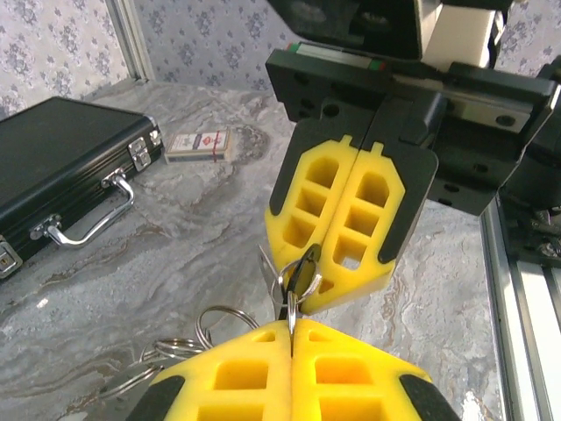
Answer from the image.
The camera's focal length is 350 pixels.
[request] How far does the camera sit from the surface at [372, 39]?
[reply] roughly 0.103 meters
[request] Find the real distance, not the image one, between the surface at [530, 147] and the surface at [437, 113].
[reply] roughly 0.301 meters
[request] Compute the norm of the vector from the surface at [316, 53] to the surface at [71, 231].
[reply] roughly 0.373 meters
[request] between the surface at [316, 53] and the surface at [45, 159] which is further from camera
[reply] the surface at [45, 159]
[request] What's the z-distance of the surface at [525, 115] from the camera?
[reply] roughly 0.112 meters
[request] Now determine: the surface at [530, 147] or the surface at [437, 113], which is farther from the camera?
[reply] the surface at [530, 147]
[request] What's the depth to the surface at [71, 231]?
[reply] roughly 0.390 meters
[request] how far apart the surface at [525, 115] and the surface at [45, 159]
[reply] roughly 0.450 meters
